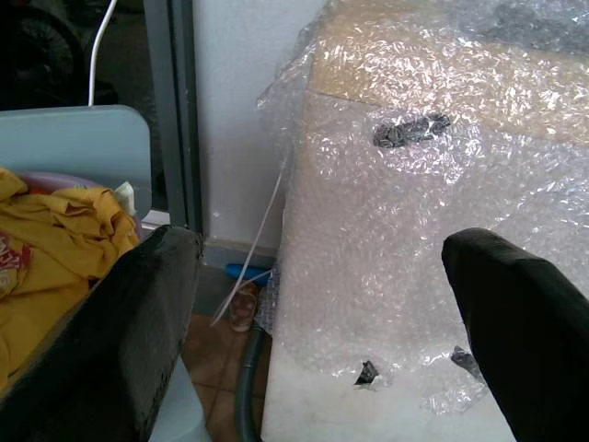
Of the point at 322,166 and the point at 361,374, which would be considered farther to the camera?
the point at 361,374

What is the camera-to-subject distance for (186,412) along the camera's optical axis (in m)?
0.535

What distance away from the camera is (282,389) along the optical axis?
1.789 feet

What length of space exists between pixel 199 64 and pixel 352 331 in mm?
704

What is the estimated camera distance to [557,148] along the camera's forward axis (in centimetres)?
25.6

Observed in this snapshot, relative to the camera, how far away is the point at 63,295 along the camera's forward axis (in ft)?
1.086

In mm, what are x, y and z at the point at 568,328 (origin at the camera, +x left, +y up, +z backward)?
(-44, -18, -61)

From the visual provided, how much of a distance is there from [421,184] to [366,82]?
8.7cm

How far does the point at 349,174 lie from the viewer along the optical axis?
30.5 centimetres

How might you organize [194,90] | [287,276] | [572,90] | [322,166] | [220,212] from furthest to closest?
[220,212] → [194,90] → [287,276] → [322,166] → [572,90]

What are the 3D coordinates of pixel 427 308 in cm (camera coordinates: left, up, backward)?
(-11.6, -8.3, -33.2)

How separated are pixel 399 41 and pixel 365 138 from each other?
7.0cm

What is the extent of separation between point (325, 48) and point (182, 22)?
616mm

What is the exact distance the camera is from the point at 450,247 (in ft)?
0.332

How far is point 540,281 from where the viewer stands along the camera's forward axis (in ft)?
0.225

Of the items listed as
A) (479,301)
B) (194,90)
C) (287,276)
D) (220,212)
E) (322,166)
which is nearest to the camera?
(479,301)

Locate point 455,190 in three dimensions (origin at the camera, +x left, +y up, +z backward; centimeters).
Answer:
(-12.0, 2.0, -28.3)

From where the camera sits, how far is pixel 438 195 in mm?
287

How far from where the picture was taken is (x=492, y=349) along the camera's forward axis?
0.081 m

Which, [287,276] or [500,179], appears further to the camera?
[287,276]

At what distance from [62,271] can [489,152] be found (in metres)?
0.374

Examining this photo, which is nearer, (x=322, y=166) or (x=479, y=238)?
(x=479, y=238)

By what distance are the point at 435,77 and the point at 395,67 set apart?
0.028m
